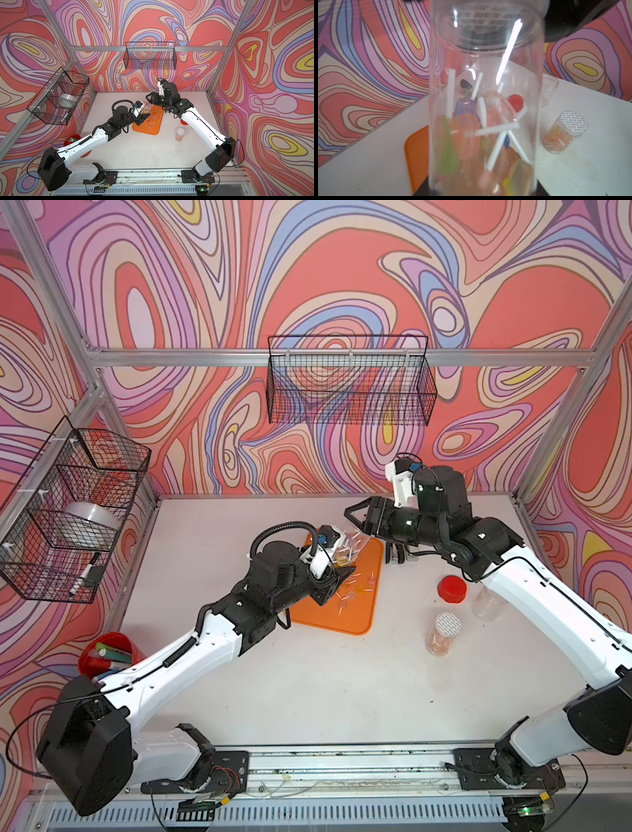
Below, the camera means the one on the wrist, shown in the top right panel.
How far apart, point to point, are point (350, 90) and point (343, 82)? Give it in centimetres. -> It's about 2.8 centimetres.
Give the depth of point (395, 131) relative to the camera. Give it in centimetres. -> Estimated at 41.4 centimetres.
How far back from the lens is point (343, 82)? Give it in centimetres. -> 34.8 centimetres from the camera.
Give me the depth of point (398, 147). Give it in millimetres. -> 372 millimetres, roughly.
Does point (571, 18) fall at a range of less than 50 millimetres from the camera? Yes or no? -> No.
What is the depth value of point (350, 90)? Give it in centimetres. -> I'd say 36.4 centimetres.
